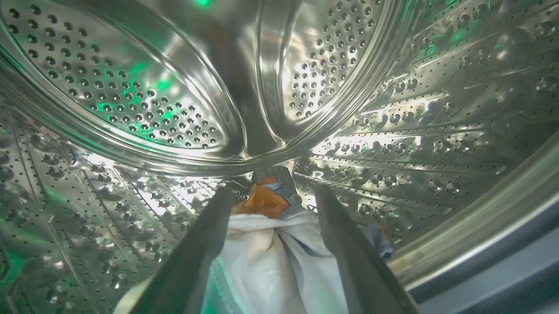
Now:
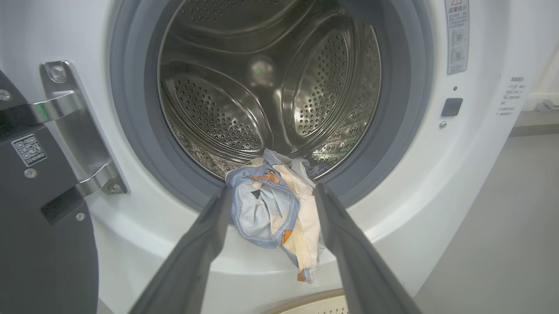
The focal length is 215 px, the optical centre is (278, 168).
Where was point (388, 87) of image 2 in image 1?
out of view
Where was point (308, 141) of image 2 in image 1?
[305, 130]
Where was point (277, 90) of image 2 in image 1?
[248, 27]
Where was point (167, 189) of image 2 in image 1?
out of view
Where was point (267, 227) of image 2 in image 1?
out of view
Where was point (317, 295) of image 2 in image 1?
out of view
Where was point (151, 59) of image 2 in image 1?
out of view
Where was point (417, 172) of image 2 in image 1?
out of view
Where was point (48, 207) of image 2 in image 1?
out of view
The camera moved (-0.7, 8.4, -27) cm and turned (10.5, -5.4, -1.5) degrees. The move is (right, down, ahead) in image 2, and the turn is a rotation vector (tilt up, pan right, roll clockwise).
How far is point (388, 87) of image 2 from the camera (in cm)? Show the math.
Same point in image 1: out of view, so can't triangulate
Depth ≈ 27.4 cm
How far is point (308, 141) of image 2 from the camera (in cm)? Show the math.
Same point in image 1: (305, 130)
Lens distortion: small
Corrected for the turn = (305, 130) rotated by (-10.5, 5.4, 1.5) degrees = (326, 171)
Shift in y = 171 - 141 = 30 px
Pixels from centre = 171 - 168 = 3 px
Depth = (focal length × move down - pixels from centre × move ahead) / shift = (215 × 8.4 - 3 × (-27)) / 30 = (1806 - (-81)) / 30 = 1887 / 30 = 62.9 cm
